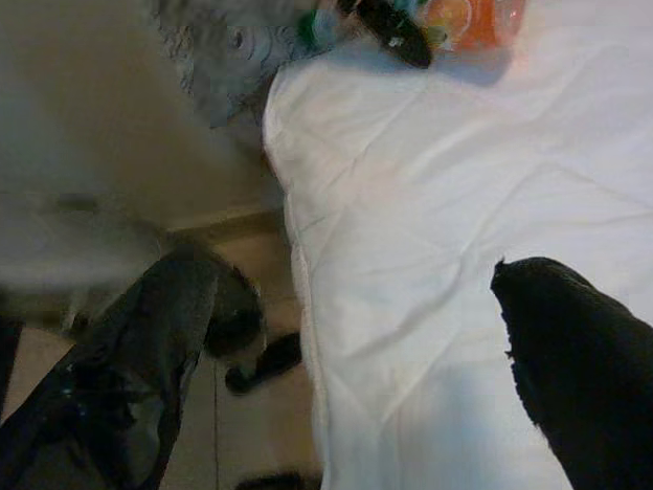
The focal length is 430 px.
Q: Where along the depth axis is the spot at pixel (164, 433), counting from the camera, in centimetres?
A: Looks like 6.8 cm.
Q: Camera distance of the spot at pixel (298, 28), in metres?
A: Estimated at 0.380 m.
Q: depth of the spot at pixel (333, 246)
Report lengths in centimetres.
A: It's roughly 29.7 cm from the lens.
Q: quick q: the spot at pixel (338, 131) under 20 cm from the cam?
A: No.
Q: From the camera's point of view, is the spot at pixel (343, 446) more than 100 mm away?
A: Yes.
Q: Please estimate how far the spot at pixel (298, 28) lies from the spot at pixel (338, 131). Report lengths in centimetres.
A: About 12.3 cm apart.
